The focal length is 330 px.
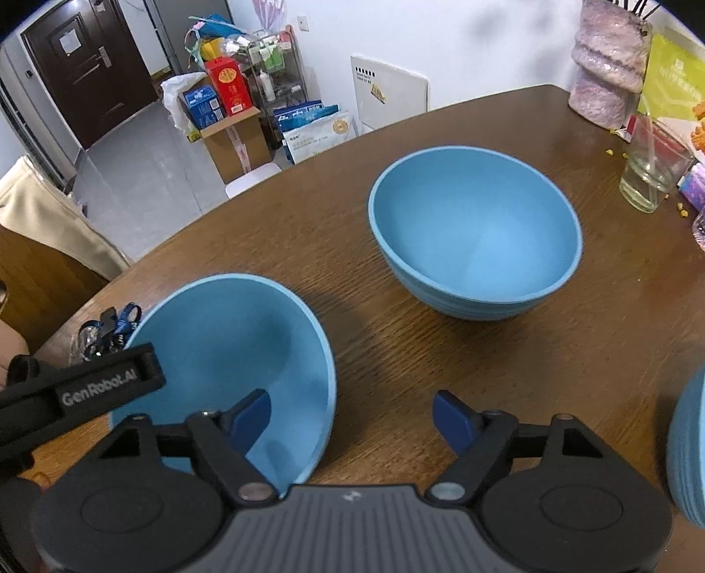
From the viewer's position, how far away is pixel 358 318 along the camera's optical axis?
25.3 cm

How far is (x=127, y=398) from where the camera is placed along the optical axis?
3.67 inches

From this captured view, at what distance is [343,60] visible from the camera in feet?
3.477

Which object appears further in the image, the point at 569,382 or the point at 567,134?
the point at 567,134

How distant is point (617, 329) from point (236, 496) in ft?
0.990

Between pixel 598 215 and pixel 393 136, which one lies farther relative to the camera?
pixel 393 136

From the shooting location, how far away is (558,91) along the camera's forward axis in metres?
0.445

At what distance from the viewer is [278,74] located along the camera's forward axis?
1.341 metres

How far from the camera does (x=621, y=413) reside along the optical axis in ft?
0.608

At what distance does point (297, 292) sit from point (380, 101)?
1130mm

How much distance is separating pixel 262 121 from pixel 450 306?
5.928 feet

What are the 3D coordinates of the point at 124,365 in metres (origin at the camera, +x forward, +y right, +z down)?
(0.096, -0.083, 0.017)

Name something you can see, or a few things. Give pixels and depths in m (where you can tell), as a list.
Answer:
- wood-grain table (463, 353): 0.230 m
- clear glass (652, 172)

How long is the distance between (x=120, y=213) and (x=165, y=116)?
164.6 centimetres

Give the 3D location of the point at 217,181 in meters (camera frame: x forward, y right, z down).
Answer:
(1.662, -0.794, -0.789)

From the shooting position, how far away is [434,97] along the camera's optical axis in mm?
828

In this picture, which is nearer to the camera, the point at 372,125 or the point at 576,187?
the point at 576,187

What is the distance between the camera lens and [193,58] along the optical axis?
1541mm
